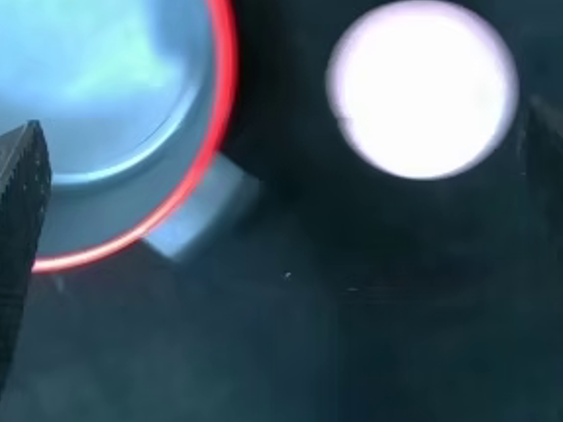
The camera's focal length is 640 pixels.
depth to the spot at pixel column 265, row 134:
10.7 inches
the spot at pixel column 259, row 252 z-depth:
11.6 inches
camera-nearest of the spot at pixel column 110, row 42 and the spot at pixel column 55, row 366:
The spot at pixel column 110, row 42
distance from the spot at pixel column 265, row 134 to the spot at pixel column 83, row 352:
5.5 inches
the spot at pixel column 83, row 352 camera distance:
12.1 inches
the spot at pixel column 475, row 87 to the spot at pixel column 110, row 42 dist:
5.6 inches
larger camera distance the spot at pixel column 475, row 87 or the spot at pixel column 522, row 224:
The spot at pixel column 522, row 224
